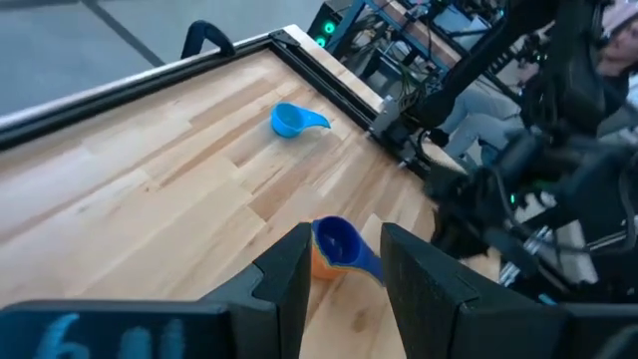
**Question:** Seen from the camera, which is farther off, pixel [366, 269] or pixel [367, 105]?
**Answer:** Pixel [367, 105].

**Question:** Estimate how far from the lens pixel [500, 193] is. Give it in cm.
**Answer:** 36.3 cm.

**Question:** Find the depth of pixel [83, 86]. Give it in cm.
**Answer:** 142.0 cm.

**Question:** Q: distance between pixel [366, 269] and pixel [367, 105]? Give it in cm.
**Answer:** 47.6 cm.

